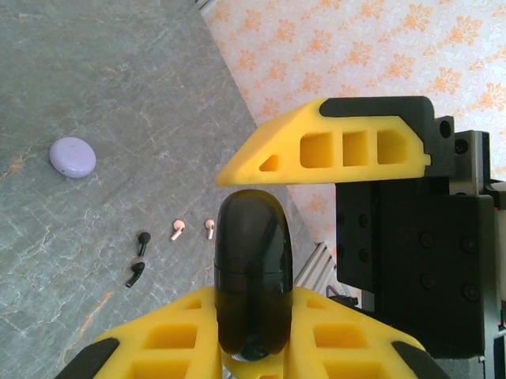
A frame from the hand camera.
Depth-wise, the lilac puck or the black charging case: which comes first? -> black charging case
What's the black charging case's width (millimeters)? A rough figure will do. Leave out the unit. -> 19
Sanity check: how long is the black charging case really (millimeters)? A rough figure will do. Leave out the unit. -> 43
